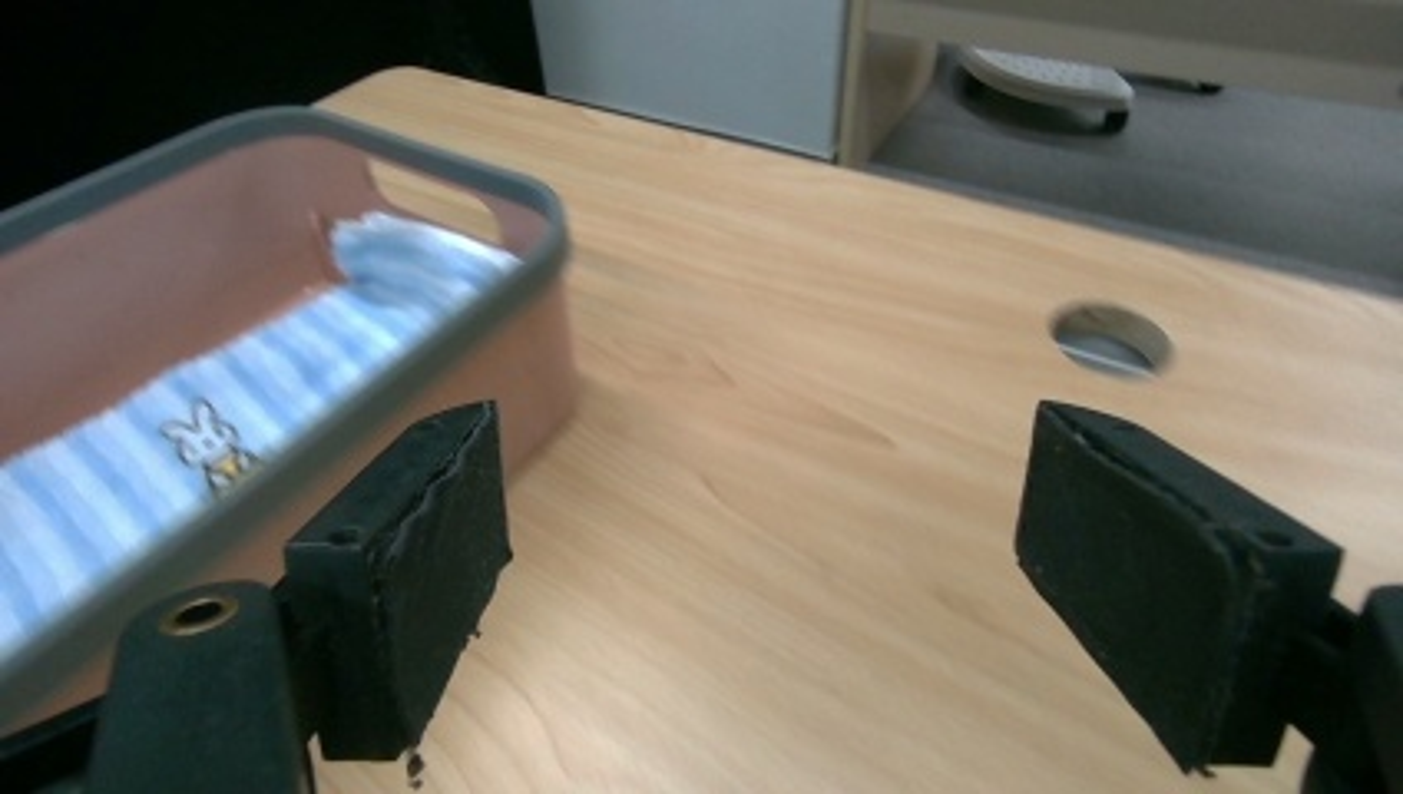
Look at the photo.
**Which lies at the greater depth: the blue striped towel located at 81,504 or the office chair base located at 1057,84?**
office chair base

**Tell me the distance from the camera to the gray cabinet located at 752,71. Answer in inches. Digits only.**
55.0

